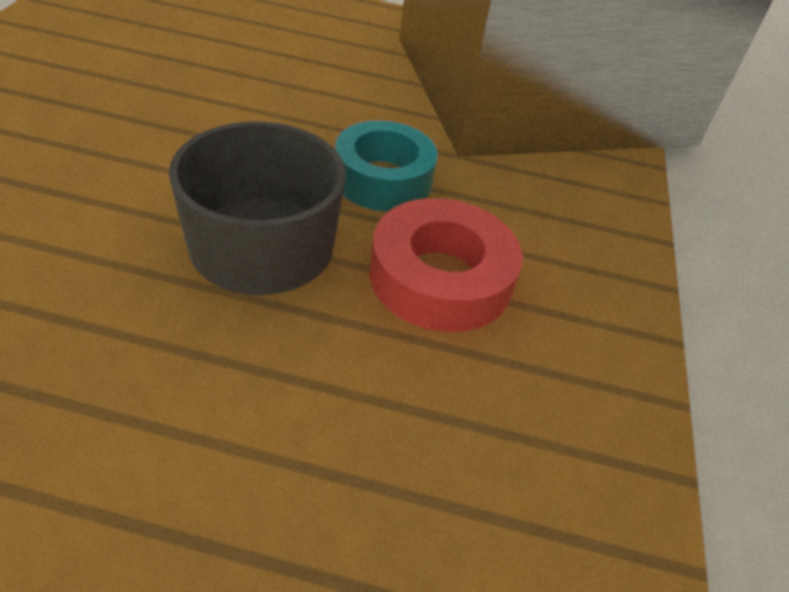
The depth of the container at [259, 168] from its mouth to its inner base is 4 cm.
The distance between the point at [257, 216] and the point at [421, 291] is 9 cm.
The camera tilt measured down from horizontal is 46°.
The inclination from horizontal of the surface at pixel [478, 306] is 90°.
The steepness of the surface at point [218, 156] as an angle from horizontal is 86°.
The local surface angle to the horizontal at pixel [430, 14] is 90°.
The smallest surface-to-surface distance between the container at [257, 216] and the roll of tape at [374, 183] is 2 cm.
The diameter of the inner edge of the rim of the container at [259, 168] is 6 cm.
